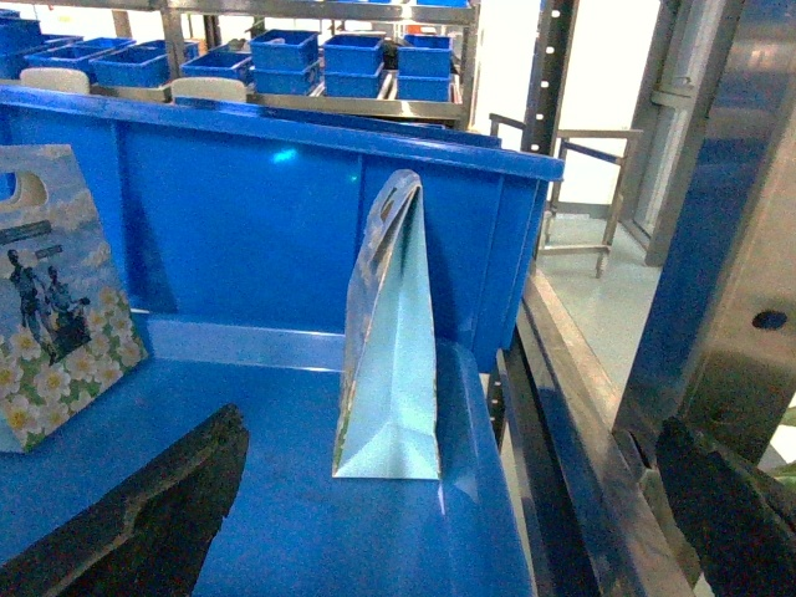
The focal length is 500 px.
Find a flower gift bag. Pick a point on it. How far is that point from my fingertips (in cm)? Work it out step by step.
Where the fingertips would meet: at (451, 420), depth ≈ 10.1 cm
Flower gift bag: at (70, 342), depth ≈ 30.0 cm
Forward = object depth − fingertip depth = 30.0 − 10.1 = 19.9 cm
Right of the fingertips ≈ -21.5 cm
Down from the fingertips ≈ -0.2 cm
Total distance = √(forward² + right² + down²) = √(19.9² + (-21.5)² + (-0.2)²) = 29.3 cm
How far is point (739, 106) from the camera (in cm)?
19.1
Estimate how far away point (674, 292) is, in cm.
22.7
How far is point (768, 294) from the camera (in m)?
0.190
